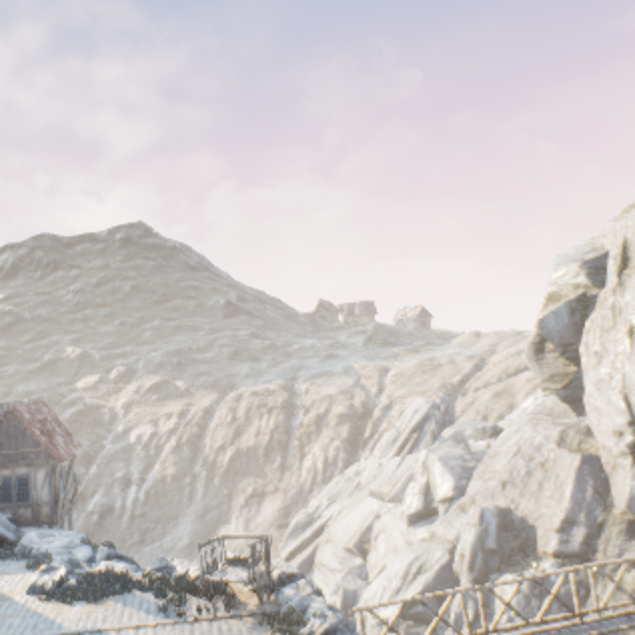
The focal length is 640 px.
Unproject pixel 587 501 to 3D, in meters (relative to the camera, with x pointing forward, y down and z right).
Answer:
(34.37, 8.66, 12.33)

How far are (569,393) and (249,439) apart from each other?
3443 cm

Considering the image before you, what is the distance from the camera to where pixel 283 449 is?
210ft

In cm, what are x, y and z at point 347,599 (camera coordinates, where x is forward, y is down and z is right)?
(4091, 1695, 133)

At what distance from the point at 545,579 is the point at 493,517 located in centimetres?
404

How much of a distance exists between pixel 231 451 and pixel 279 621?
154 feet

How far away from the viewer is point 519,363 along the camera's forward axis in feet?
229

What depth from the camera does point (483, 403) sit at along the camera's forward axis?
61662 millimetres

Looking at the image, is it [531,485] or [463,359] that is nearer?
[531,485]

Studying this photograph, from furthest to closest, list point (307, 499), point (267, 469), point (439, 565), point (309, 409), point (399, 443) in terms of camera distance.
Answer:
1. point (309, 409)
2. point (267, 469)
3. point (307, 499)
4. point (399, 443)
5. point (439, 565)

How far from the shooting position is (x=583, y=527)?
3379 centimetres

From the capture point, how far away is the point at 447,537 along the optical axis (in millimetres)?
39338

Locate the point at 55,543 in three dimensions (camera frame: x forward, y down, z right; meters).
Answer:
(25.71, 9.46, -11.02)

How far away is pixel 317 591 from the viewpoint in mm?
19833

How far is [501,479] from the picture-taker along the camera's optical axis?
3957 centimetres

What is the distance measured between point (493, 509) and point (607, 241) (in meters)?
15.6

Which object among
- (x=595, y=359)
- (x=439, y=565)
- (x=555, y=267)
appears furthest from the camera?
(x=555, y=267)

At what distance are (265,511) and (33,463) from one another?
92.8 feet

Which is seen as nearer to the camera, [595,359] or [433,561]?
[595,359]

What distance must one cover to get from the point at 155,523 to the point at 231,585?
36.8 meters

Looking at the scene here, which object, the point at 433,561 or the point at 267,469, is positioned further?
the point at 267,469

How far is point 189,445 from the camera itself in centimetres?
6527

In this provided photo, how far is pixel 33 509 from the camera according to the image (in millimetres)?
30475
